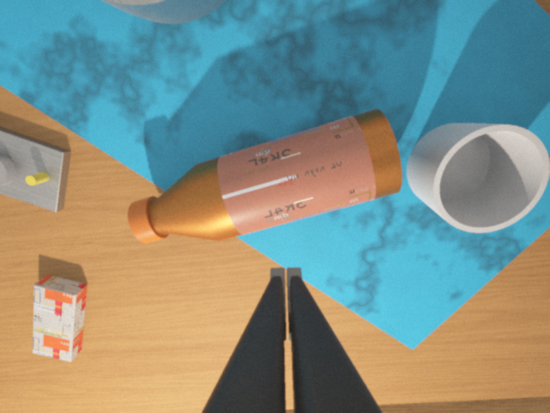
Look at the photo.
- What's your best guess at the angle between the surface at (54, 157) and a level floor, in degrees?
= 0
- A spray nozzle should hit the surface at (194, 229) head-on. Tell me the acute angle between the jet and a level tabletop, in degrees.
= 58
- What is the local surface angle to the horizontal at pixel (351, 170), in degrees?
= 4
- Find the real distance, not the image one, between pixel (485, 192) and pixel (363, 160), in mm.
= 109
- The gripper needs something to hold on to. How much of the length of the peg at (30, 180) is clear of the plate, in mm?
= 12
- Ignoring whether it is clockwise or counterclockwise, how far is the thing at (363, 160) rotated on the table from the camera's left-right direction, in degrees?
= 17
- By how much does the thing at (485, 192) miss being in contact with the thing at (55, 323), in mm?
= 274
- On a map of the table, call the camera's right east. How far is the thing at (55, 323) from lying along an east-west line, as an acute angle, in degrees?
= 74
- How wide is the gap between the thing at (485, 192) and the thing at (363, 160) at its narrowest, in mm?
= 18
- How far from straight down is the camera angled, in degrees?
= 19
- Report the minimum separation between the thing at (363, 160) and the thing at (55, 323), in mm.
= 93
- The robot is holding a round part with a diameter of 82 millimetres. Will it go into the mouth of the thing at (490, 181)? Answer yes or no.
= No.
